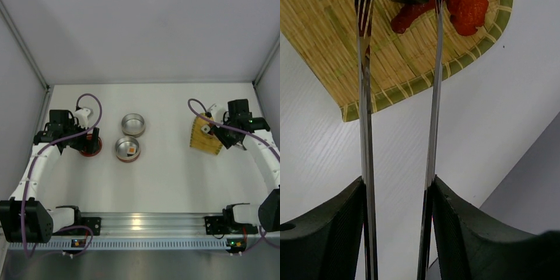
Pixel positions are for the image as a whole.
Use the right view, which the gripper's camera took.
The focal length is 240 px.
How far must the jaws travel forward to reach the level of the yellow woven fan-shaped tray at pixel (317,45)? 12.2 cm
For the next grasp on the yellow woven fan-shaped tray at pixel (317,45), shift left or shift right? left
